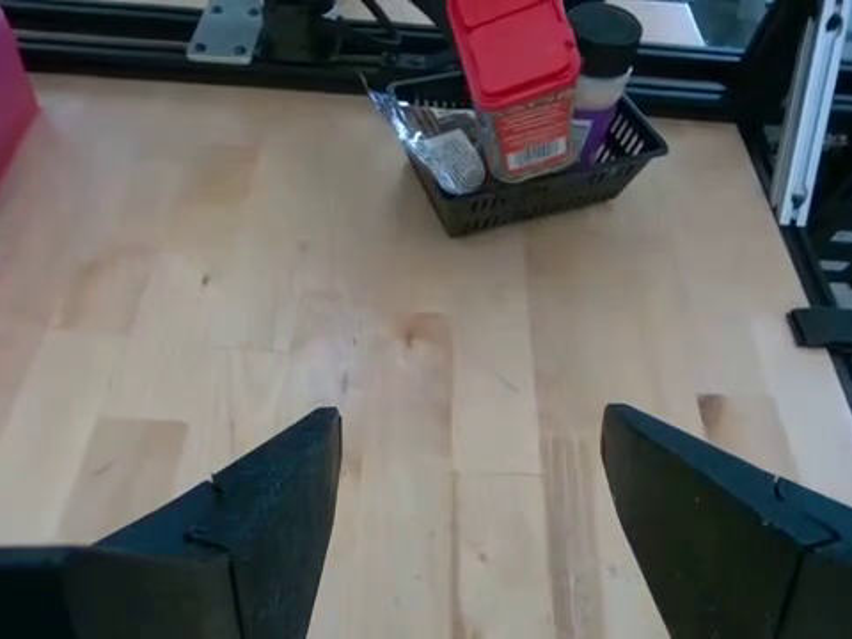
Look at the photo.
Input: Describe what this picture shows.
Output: Two dark gripper fingers reach over a pale work surface, with a small black basket of containers and a shiny packet near the back edge.
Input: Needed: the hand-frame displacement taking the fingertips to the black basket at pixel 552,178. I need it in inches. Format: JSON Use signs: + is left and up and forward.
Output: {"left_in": -2.9, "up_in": 0.8, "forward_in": 10.6}
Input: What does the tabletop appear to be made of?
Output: The tabletop appears to be made of light-coloured wood.
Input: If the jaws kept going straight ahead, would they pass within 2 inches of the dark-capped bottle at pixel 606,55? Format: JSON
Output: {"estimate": false}
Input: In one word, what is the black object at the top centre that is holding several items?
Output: Basket
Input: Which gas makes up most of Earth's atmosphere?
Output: Nitrogen
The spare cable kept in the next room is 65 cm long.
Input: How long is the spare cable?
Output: 65 cm
